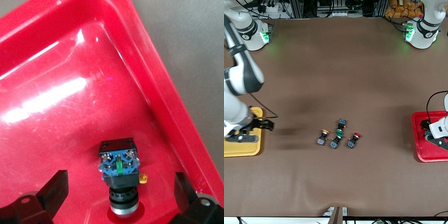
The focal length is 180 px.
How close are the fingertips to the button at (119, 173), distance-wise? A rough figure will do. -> 9 mm
